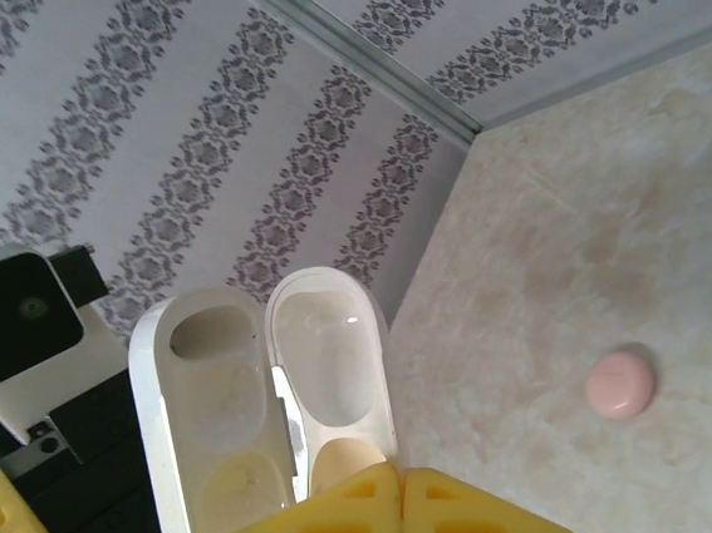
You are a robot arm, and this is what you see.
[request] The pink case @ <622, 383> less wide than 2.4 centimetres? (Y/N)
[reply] N
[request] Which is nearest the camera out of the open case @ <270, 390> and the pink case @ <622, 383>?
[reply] the open case
